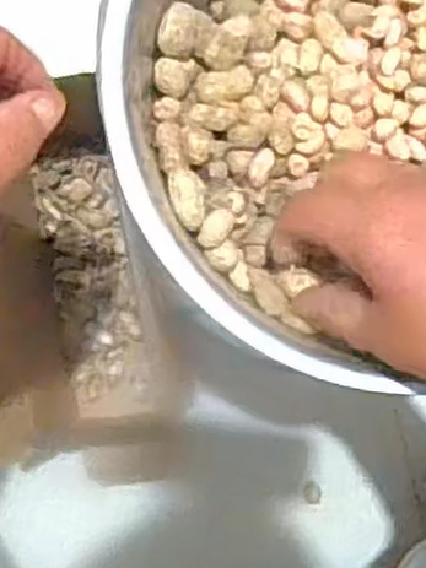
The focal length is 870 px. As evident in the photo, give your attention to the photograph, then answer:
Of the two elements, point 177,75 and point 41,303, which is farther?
point 41,303

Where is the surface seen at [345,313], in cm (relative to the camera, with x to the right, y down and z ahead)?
(5.2, 1.2, 33.6)

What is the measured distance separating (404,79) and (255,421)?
40.3cm

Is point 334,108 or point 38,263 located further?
point 38,263

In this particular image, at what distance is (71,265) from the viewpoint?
70.9 centimetres

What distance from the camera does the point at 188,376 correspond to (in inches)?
29.42

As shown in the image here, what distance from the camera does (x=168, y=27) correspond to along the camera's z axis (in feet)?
1.253

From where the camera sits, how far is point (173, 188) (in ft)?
1.248

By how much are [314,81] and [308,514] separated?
448 millimetres

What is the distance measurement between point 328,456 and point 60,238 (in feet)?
0.941

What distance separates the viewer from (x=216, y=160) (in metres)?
0.396

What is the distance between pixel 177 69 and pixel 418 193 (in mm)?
135

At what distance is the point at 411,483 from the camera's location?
0.748 metres

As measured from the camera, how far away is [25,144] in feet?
1.007

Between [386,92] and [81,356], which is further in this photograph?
[81,356]

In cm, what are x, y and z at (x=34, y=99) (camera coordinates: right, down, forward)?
(-6.1, -6.4, 31.6)

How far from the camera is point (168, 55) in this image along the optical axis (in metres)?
0.387

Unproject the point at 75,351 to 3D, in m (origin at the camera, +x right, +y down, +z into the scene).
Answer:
(-0.111, 0.056, 0.723)

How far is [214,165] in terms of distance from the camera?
0.394 m

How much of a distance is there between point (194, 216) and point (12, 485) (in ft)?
1.445

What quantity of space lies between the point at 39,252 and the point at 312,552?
13.30 inches
